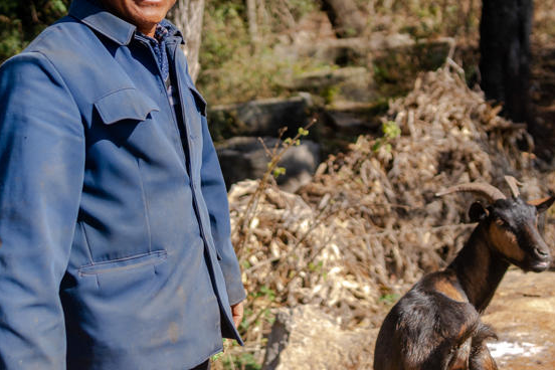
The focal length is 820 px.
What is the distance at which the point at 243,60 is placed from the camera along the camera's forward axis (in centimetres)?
1164

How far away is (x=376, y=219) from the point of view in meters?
6.61

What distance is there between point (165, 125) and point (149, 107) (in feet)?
0.44

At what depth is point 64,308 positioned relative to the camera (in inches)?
94.7

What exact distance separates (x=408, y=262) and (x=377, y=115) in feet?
13.7

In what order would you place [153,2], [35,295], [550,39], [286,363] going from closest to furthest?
[35,295]
[153,2]
[286,363]
[550,39]

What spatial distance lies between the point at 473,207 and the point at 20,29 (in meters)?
8.97

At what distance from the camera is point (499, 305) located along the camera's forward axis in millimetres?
4913

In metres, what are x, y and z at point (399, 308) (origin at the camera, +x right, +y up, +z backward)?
(0.54, -0.55, -3.64)

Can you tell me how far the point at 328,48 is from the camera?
12704 millimetres

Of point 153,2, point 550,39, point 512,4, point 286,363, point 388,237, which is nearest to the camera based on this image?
point 153,2

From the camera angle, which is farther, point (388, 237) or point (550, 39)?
point (550, 39)

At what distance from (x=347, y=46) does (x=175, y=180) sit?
33.4 ft

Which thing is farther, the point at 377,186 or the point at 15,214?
the point at 377,186

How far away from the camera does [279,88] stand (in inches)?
446

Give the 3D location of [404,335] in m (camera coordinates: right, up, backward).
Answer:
(0.54, -0.63, -3.45)

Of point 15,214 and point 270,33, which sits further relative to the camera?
point 270,33

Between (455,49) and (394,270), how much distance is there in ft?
16.0

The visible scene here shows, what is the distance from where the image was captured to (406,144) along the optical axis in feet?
23.1

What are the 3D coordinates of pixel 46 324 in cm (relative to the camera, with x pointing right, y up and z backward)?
(-62, -37, -222)

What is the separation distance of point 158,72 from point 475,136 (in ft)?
16.5

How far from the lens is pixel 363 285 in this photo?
5.98 meters

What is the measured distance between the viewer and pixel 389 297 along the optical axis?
582cm
